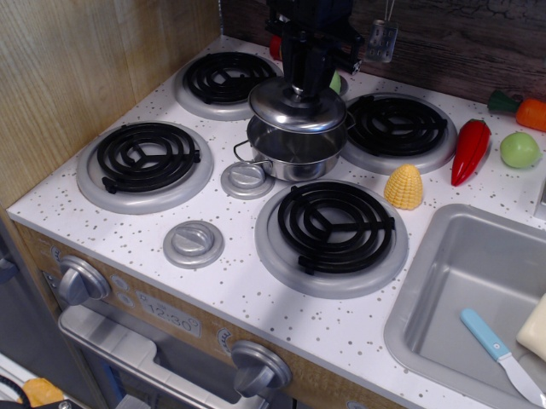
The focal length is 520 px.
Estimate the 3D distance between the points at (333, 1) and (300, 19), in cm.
3.0
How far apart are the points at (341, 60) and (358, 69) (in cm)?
1.6
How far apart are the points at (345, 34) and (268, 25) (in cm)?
8.3
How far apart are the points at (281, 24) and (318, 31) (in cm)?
5.3
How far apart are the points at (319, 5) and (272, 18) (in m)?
0.07
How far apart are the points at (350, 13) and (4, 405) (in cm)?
37.3
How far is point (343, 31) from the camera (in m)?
0.42
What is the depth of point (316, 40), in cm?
44.0
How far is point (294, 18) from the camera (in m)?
0.43
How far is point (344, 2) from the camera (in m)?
0.42
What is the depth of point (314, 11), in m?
0.41
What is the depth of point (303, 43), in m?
0.44
